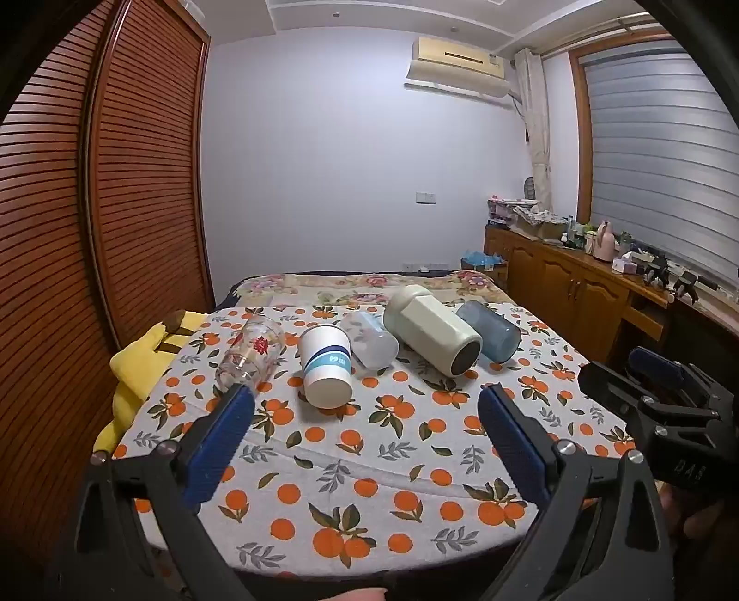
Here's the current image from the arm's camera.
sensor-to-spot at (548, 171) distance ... 1.8 m
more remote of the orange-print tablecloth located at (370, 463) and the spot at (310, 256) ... The spot at (310, 256)
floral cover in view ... Yes
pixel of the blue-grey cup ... (488, 331)
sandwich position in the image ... Not in frame
